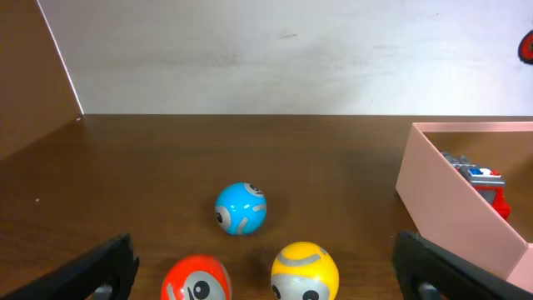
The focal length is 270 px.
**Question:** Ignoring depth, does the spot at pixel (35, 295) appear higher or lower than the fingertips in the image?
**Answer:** Lower.

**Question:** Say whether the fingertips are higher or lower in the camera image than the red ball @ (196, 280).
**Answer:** Higher.

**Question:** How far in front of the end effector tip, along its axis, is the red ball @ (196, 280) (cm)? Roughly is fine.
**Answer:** 7 cm.

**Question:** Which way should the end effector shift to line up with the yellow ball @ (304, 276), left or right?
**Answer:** Right.

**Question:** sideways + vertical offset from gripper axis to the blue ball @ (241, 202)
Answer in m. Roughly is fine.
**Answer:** Left: 0.03 m / down: 0.11 m.

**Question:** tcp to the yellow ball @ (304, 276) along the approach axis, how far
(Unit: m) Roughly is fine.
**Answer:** 0.08 m.

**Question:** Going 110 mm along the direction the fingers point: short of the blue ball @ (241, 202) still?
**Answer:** Yes.

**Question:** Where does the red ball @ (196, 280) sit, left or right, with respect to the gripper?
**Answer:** Left.

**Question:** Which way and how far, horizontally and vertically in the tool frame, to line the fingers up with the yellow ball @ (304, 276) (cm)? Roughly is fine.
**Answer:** Right: 3 cm / down: 11 cm.

